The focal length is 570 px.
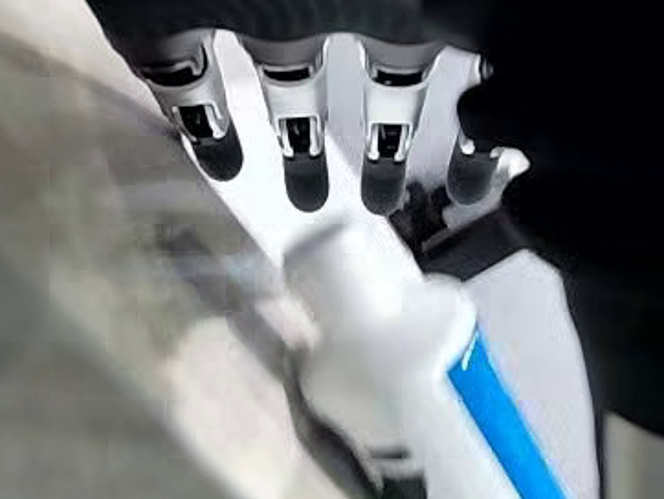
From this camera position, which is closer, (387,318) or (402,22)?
(402,22)

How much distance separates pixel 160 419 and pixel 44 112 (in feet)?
0.232

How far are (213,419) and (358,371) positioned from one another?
44 millimetres

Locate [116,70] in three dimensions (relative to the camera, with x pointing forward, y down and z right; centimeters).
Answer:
(14.6, -4.3, -5.2)

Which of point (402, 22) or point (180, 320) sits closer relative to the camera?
point (402, 22)

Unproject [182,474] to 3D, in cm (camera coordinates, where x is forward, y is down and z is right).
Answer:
(13.7, 5.5, -3.6)

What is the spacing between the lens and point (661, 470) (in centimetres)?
6.7

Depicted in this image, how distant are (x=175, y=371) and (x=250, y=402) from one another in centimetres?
2.7

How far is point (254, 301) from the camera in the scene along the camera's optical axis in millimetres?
169

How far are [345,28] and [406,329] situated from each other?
3.67 inches

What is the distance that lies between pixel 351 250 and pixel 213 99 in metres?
0.053

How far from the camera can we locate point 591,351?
66 mm

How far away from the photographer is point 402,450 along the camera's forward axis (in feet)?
0.546

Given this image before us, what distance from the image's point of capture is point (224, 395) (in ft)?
0.474

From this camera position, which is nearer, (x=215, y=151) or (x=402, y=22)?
(x=402, y=22)

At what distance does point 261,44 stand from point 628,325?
0.076 metres

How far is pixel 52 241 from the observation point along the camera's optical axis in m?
0.120

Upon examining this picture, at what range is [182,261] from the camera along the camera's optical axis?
145 mm

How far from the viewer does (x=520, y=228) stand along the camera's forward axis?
67 mm

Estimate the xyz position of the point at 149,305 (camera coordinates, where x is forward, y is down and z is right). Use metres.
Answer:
(0.132, 0.013, -0.041)

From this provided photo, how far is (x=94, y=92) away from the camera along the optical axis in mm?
134
